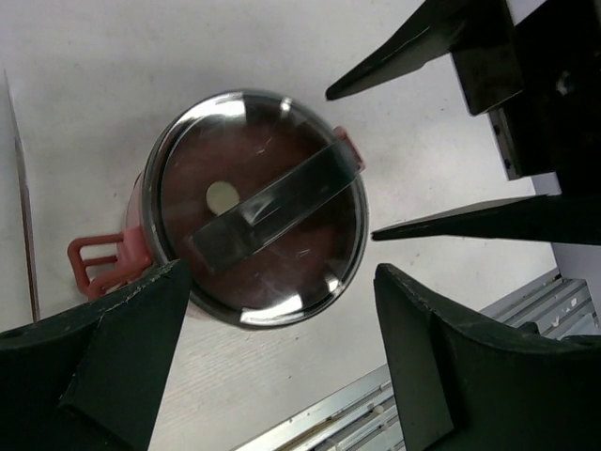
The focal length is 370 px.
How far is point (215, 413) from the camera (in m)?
0.327
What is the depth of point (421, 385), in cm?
9.4
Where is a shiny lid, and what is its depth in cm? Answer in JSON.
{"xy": [254, 197], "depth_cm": 17.8}
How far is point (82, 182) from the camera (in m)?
0.304
